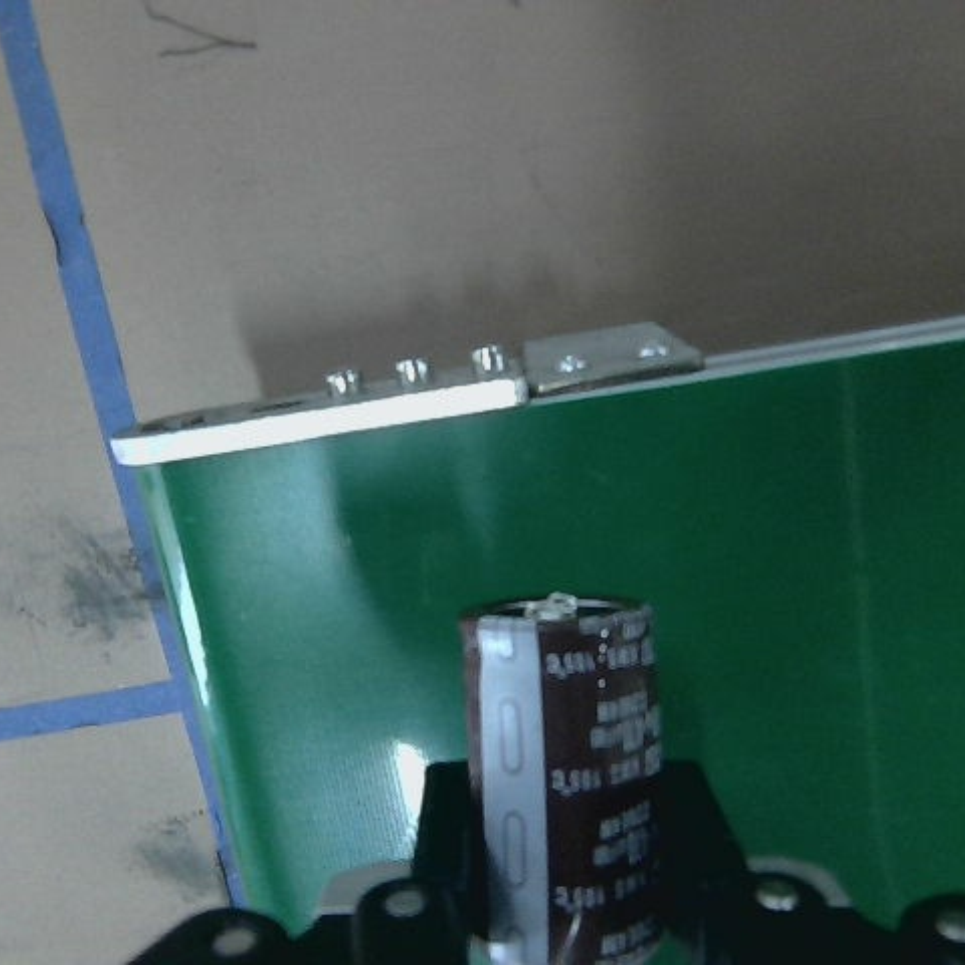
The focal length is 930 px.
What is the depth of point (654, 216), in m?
0.234
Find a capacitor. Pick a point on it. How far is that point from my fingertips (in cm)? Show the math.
Where the fingertips would meet: at (559, 819), depth: about 16.0 cm
Capacitor: at (559, 668), depth: about 13.0 cm
Ahead = object depth - fingertip depth = 13.0 - 16.0 = -3.0 cm
Right of the fingertips: about -0.2 cm
Down from the fingertips: about -3.2 cm
Straight-line distance = sqrt(ahead^2 + right^2 + down^2) = sqrt((-3.0)^2 + (-0.2)^2 + (-3.2)^2) = 4.4 cm
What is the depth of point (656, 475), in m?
0.180
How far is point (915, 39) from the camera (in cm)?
22.2
